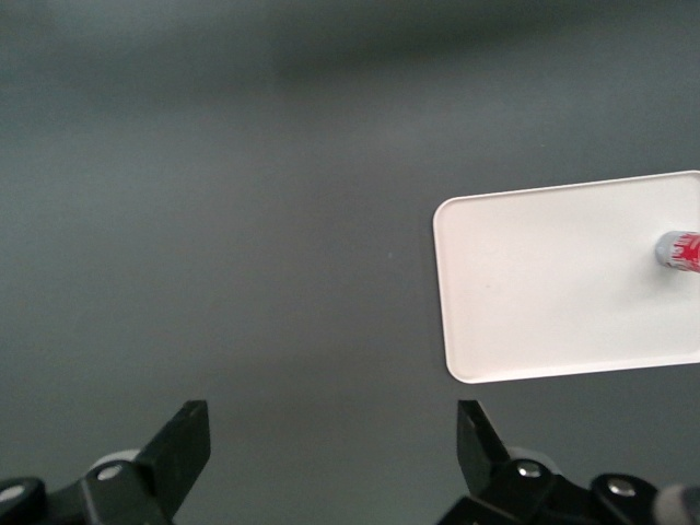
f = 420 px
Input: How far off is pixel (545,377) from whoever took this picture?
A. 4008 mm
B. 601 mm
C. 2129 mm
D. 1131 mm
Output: B.
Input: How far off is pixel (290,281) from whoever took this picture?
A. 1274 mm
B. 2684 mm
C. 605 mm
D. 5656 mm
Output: C.
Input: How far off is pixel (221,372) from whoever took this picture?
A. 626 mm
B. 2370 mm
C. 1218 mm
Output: A.
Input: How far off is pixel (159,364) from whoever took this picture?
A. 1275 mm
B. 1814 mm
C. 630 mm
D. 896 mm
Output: C.
